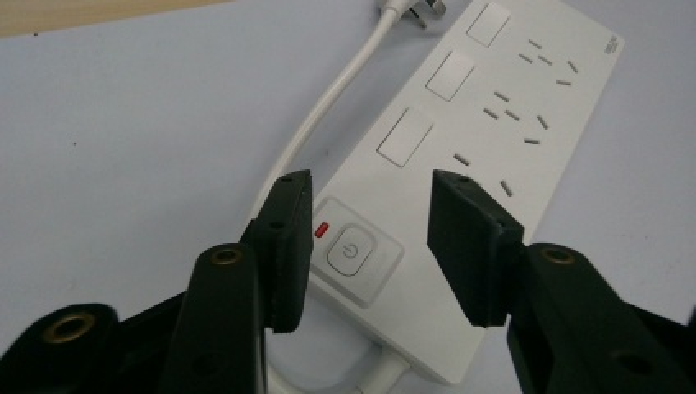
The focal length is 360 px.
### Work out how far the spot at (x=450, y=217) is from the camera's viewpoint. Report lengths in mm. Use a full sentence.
From the lens, the spot at (x=450, y=217) is about 95 millimetres away.

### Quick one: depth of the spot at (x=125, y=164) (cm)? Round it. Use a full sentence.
The range from the camera to the spot at (x=125, y=164) is 16 centimetres.

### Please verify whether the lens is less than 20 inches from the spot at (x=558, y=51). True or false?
True

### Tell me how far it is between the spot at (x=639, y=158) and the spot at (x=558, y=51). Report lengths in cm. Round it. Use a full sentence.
Between the spot at (x=639, y=158) and the spot at (x=558, y=51), the distance is 8 centimetres.

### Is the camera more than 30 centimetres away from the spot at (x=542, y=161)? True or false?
False

